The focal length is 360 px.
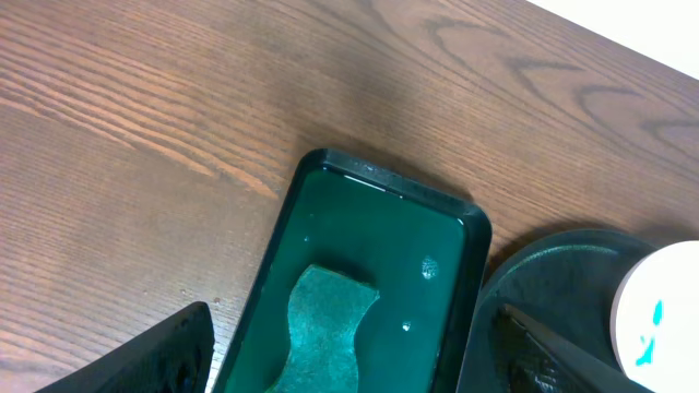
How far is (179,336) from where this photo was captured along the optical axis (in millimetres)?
78

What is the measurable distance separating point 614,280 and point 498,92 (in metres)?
0.243

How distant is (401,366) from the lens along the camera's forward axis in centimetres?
31.9

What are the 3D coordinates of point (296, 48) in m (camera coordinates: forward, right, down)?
(0.370, -0.058, -0.155)

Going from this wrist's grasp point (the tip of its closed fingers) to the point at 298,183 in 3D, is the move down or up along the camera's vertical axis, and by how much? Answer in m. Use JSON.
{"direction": "up", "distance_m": 0.046}

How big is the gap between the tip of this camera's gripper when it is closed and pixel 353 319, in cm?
21.1

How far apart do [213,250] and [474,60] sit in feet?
1.147

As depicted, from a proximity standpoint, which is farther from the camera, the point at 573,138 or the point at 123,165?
the point at 573,138

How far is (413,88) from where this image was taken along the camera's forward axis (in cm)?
38.7

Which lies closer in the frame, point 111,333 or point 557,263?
point 111,333

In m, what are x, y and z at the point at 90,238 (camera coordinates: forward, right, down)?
(0.294, -0.219, 0.035)

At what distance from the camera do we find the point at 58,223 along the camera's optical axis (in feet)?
0.957

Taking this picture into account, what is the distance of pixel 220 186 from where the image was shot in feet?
1.065

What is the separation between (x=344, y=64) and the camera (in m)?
0.377

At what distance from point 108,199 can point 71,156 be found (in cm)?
5.0

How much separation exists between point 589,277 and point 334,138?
309mm

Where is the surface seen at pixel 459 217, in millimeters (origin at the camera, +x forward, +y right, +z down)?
(355, 107, 21)

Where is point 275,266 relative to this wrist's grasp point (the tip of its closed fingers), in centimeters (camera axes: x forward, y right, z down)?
(22.0, -6.7, 2.8)

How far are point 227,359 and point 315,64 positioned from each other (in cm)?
28.8

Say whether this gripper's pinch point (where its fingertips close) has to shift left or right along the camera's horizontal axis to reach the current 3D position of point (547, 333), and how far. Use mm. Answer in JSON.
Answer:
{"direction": "right", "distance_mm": 42}

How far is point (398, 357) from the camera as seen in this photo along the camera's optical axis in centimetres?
32.0

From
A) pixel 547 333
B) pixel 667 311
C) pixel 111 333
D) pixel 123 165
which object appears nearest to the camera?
pixel 547 333

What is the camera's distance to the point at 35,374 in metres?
0.267

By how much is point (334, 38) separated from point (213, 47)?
0.125 m

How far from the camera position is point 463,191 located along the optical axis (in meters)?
0.373

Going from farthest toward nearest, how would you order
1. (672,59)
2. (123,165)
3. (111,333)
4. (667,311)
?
(672,59) > (667,311) > (123,165) > (111,333)

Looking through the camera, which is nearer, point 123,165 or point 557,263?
point 123,165
